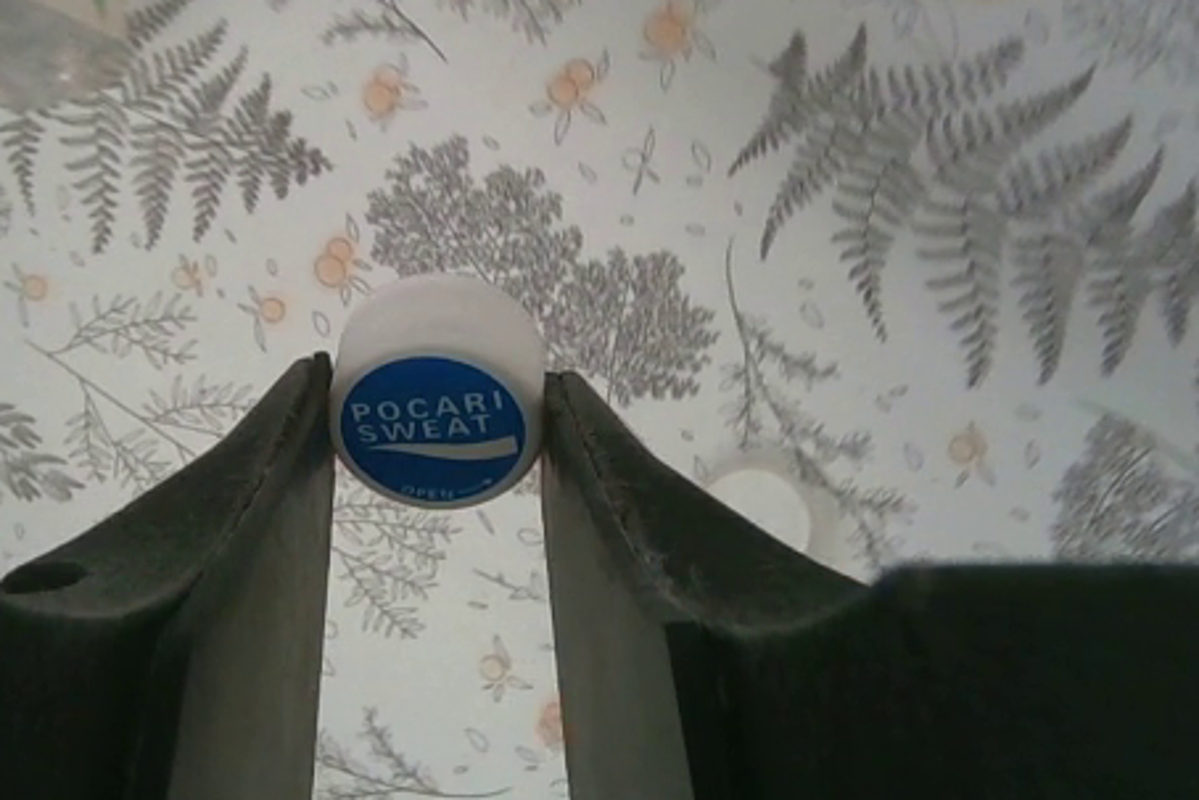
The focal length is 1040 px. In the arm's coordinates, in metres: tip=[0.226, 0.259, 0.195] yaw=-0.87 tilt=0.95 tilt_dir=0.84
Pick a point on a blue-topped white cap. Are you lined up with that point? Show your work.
Blue-topped white cap: at (437, 394)
Spot straight below the gripper: (442, 388)
Gap right in the image ≈ 0.001 m
Gap up in the image ≈ 0.000 m
Image right, in the arm's axes = (cos(yaw), sin(yaw)) = (cos(-0.87), sin(-0.87)) = (0.645, -0.764)
Image up, in the arm's axes = (-sin(yaw), cos(yaw)) = (0.764, 0.645)
Move = gap right * image right + gap up * image up = 0.001 * (0.645, -0.764) + 0.000 * (0.764, 0.645) = (0.001, -0.001) m
Goal = tip + move = (0.226, 0.259) + (0.001, -0.001) = (0.227, 0.258) m
Length of the move = sqrt(0.001^2 + (-0.001)^2) = 0.001 m
Lined up (within 0.02 m)? 0.001 < 0.02, so yes
